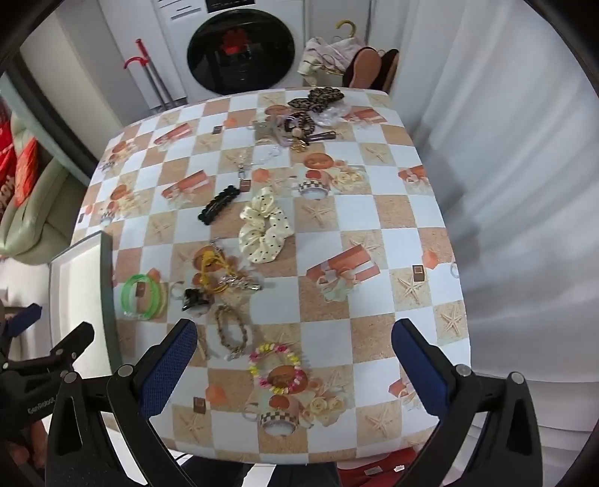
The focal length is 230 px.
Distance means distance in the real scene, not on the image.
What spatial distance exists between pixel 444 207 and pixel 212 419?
756 mm

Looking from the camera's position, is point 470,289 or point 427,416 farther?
point 470,289

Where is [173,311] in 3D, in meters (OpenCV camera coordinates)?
(-0.181, 0.083, 0.306)

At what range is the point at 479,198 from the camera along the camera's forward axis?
0.402 metres

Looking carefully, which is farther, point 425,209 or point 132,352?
point 425,209

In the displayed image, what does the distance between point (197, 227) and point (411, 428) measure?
1.491 ft

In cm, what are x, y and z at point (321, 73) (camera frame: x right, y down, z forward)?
(11.6, -77.3, 74.9)

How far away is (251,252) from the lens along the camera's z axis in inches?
12.81

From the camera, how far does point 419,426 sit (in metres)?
0.229

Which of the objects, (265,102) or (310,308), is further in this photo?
(265,102)

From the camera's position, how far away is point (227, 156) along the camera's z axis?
39.5cm

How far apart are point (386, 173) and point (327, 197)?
0.127 m

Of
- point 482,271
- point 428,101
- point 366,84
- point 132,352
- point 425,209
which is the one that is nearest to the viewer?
point 132,352

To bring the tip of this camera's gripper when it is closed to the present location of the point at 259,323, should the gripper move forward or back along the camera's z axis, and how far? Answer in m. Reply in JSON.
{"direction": "forward", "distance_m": 0.169}

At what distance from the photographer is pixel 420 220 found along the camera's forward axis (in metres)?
0.342

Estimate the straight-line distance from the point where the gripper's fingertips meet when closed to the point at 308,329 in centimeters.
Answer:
17.7

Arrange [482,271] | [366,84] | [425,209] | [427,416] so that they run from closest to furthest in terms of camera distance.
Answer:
[427,416] → [425,209] → [482,271] → [366,84]

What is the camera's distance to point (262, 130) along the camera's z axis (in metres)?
0.401

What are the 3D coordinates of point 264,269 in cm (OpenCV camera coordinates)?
(-4.0, 2.0, 32.3)

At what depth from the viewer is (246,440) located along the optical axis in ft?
0.782

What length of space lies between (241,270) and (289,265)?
69 mm

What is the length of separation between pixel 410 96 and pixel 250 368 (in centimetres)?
86.8

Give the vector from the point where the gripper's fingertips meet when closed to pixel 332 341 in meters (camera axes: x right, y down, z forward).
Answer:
(0.050, 0.077, 0.159)

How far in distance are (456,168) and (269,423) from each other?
27.75 inches

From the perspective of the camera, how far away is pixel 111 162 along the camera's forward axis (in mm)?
422

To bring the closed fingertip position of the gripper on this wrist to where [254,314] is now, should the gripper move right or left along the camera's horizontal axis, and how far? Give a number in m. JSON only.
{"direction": "left", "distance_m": 0.055}

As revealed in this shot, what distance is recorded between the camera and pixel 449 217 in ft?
1.745
